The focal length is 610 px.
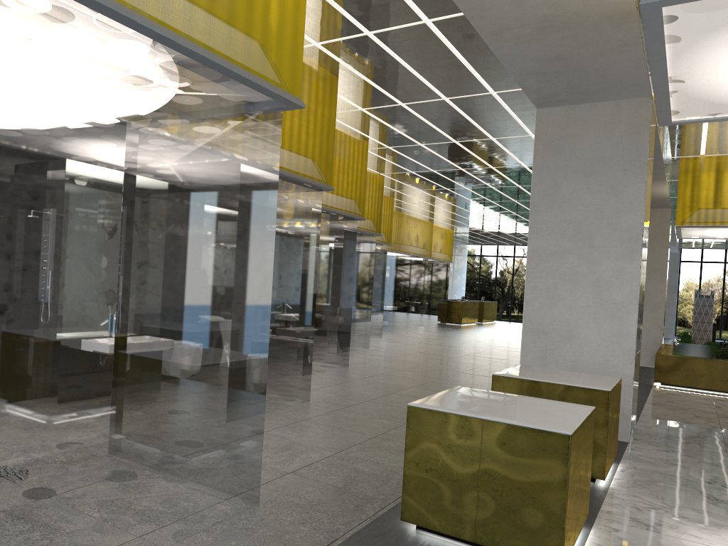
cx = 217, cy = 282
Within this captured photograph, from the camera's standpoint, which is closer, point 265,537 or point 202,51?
point 202,51

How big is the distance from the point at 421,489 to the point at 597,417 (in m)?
3.17

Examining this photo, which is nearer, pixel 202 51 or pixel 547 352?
pixel 202 51

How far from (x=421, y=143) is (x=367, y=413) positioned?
325 inches

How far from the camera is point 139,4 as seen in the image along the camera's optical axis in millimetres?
4129

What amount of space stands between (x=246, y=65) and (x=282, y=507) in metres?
4.08

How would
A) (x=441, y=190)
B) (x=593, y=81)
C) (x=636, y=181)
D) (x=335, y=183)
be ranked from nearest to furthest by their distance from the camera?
(x=593, y=81), (x=636, y=181), (x=335, y=183), (x=441, y=190)

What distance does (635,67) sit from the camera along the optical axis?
8.25 m

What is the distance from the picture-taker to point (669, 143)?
14.1m

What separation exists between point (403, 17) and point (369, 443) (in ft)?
19.3

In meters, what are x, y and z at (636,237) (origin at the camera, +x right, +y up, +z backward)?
(6.53, 0.69, -9.43)

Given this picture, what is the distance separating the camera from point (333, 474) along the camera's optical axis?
6.94 m

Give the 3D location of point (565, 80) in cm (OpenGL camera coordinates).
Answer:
(513, 296, -890)

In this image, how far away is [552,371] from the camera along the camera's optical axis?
8379 mm

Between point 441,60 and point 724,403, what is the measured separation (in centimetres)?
1086

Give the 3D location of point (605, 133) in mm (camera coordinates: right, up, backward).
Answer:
(6235, 2385, -9717)

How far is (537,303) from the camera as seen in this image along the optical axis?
10249 millimetres

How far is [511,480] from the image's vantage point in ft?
16.1

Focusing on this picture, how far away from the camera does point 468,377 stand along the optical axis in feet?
50.6

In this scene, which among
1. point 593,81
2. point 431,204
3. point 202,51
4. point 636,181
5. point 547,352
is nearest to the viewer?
point 202,51

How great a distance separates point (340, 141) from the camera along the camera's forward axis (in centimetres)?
1456

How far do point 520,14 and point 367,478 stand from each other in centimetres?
555

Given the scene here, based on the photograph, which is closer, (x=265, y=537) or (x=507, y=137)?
(x=265, y=537)
